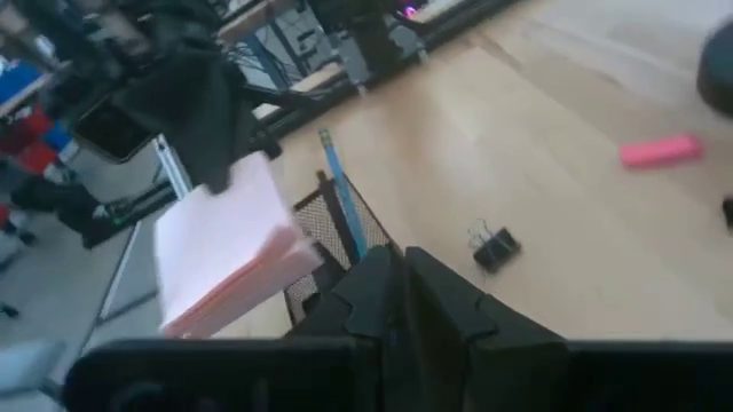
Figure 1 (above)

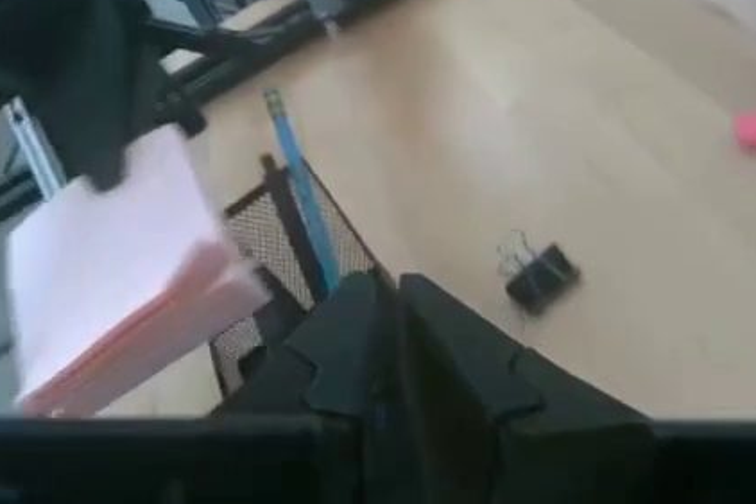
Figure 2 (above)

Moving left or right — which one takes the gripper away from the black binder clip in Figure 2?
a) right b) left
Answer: b
